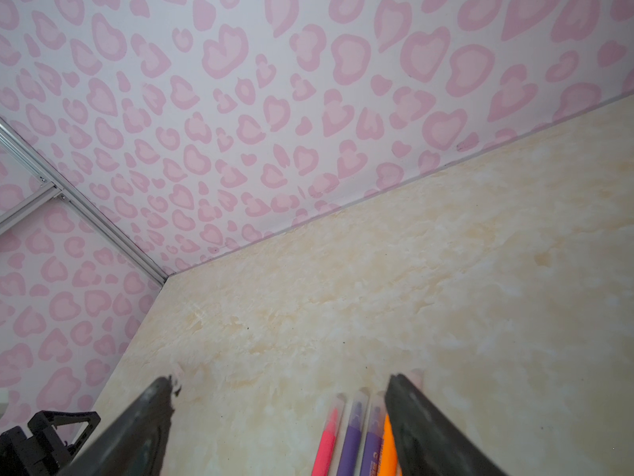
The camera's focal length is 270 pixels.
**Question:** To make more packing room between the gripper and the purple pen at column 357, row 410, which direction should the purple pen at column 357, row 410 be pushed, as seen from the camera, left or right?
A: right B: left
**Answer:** A

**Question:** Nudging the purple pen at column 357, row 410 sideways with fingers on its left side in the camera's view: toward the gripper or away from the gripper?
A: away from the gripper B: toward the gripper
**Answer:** A

